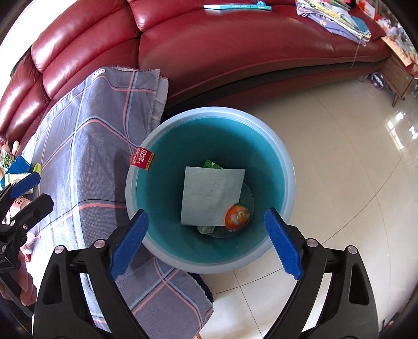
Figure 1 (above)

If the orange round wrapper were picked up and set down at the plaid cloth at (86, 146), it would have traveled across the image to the left.
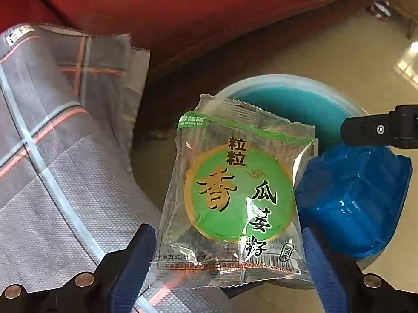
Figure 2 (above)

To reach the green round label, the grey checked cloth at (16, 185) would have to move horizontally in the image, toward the right.
